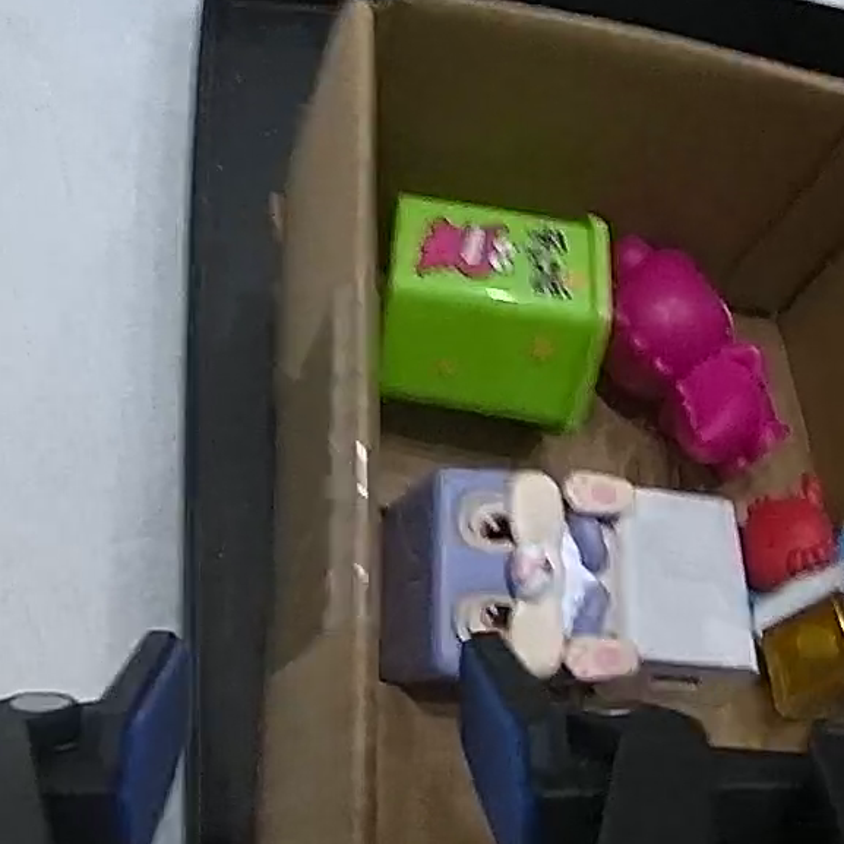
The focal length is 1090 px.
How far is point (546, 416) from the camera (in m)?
0.24
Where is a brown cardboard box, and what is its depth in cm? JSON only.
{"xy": [838, 217], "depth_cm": 26.1}
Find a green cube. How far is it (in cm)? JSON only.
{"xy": [498, 297], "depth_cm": 22.9}
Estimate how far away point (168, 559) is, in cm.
24.9
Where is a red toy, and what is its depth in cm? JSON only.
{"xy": [790, 534], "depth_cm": 24.9}
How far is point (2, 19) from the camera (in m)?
0.32
